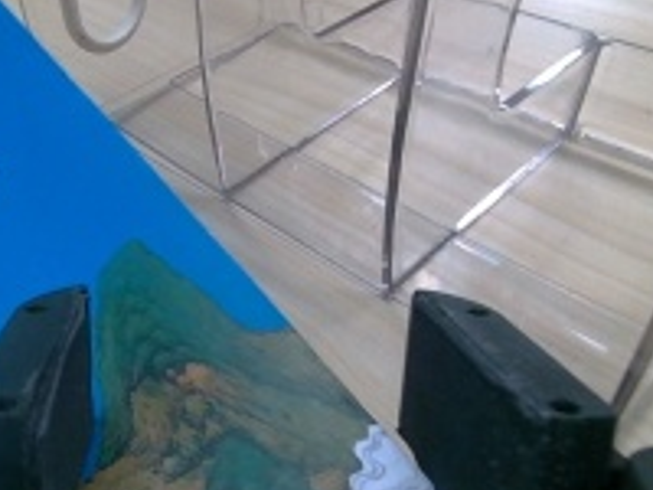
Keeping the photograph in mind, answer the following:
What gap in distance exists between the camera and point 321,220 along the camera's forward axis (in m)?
0.279

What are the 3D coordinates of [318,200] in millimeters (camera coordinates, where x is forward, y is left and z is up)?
(287, 4, 17)

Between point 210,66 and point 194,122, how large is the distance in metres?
0.047

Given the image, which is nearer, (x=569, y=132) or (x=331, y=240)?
(x=331, y=240)

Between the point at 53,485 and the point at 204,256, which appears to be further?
the point at 204,256

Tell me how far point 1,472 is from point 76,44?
261 mm

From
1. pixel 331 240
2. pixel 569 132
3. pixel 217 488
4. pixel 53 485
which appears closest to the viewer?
pixel 53 485

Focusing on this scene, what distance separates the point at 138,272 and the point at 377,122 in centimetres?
21.6

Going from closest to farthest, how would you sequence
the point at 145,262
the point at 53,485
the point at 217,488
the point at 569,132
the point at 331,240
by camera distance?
the point at 53,485, the point at 217,488, the point at 145,262, the point at 331,240, the point at 569,132

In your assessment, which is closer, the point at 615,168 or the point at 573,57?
the point at 615,168

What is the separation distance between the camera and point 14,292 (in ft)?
0.395

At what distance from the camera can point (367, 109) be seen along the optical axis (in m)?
0.330

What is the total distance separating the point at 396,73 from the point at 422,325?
0.272 meters

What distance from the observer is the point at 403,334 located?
0.790 ft

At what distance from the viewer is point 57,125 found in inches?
5.60

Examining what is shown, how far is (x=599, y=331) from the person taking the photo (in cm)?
24.3

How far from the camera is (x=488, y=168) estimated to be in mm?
301

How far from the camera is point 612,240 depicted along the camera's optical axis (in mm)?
273

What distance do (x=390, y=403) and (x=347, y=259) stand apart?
0.062 metres

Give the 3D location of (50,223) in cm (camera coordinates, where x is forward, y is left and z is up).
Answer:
(12.9, 5.2, 0.4)

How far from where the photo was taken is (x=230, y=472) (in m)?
0.103

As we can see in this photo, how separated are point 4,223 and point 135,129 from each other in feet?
0.655

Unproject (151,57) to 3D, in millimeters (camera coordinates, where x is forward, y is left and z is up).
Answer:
(364, 90, 97)
